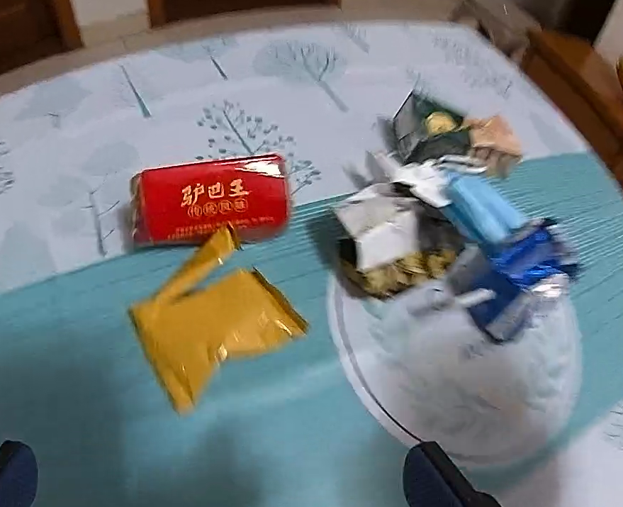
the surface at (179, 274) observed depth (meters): 0.242
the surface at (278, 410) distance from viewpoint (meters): 0.228
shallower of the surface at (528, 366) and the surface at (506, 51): surface at (528, 366)
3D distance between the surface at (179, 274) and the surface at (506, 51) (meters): 1.490
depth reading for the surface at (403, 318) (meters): 0.273
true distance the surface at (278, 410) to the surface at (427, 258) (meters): 0.122
